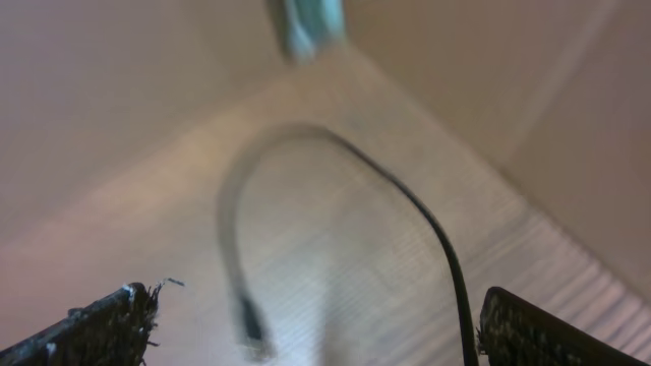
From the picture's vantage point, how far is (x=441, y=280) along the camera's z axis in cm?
22.7

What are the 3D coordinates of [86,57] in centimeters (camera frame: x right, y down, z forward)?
(-17.8, -9.4, 24.7)

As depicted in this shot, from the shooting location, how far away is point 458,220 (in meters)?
0.24

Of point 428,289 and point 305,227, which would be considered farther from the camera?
point 305,227

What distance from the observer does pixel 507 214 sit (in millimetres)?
239

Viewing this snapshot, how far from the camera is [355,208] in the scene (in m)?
0.26

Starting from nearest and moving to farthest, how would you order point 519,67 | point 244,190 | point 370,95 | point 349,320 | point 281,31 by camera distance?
point 519,67, point 349,320, point 244,190, point 370,95, point 281,31

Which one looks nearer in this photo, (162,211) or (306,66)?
(162,211)

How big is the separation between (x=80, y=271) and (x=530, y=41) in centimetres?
36.3

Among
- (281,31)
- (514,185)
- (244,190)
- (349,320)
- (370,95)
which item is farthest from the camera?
(281,31)

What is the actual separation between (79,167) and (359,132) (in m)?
0.26

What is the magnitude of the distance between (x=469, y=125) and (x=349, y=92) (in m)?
0.11

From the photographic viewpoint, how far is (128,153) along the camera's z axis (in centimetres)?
32.1

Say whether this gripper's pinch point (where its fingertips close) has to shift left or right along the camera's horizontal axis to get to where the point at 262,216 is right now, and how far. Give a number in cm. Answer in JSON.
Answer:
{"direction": "left", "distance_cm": 4.8}

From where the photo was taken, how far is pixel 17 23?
0.21m

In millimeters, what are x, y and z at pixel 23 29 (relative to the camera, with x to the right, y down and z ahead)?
(-196, -99, 215)

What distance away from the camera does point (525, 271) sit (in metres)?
0.22

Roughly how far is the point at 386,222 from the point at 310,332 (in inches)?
3.76

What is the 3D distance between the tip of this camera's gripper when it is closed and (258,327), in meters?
0.16

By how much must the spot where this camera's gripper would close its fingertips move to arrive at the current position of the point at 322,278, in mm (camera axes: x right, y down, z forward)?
(0, 36, 145)

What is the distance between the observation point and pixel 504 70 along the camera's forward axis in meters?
0.21

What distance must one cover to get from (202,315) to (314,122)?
0.18m

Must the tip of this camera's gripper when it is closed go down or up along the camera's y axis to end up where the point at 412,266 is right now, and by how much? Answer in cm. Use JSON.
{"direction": "down", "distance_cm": 2.6}

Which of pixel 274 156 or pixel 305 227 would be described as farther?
pixel 274 156

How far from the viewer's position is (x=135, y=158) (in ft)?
1.04

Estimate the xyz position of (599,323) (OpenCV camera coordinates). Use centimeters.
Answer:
(17.1, 8.8, 20.2)

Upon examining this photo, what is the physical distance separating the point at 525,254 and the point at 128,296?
23.7cm
